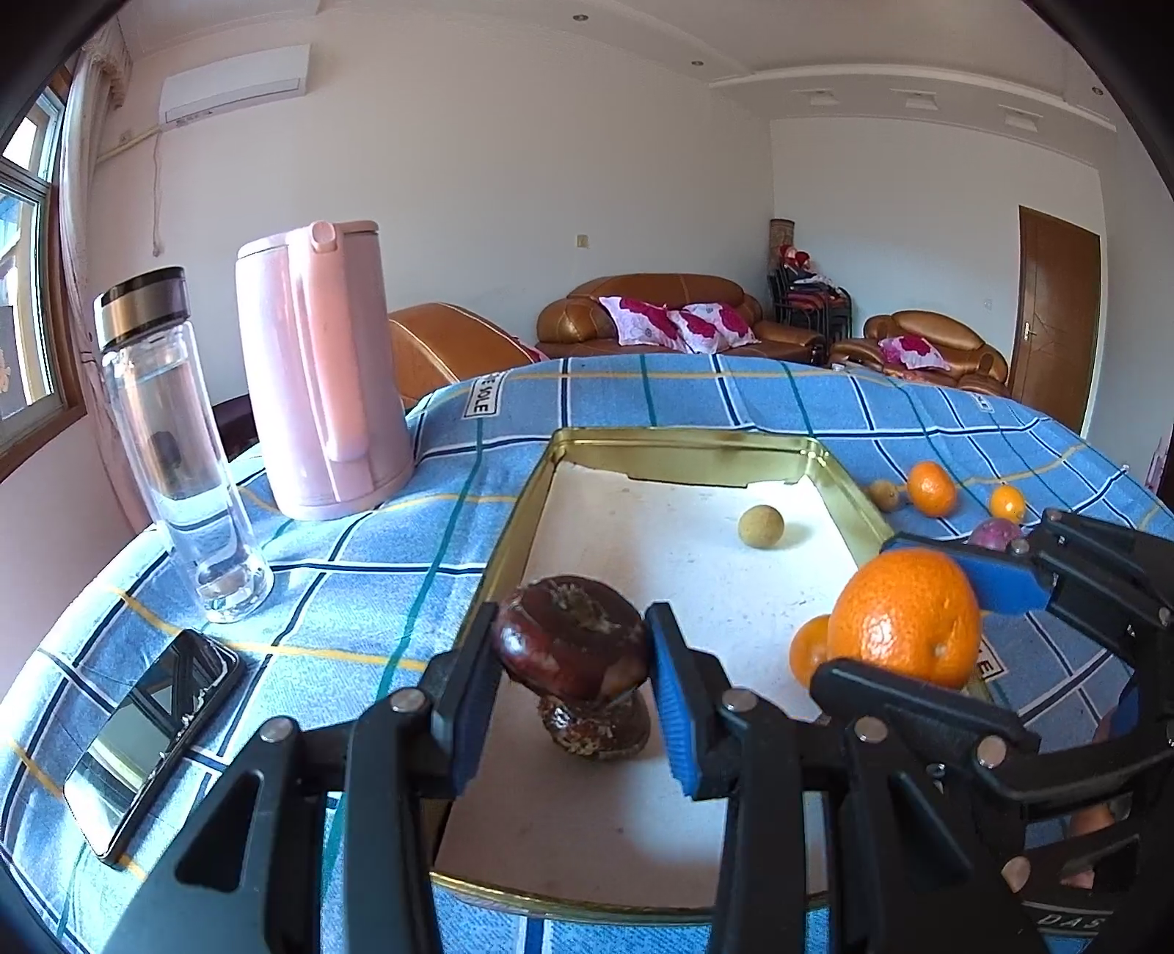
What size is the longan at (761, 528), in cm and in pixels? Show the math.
True size ≈ 2.7 cm
Endpoints: (761, 504), (761, 550)
Apparent size = 550 − 504 = 46 px
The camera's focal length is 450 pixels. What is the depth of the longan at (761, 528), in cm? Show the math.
Distance = focal length × true size / apparent size = 450 × 2.7 / 46 = 26.4 cm
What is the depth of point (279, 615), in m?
0.222
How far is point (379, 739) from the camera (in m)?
0.064
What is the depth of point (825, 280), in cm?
320.7
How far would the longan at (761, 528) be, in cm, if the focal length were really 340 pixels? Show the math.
Distance = focal length × true size / apparent size = 340 × 2.7 / 46 = 20.0 cm
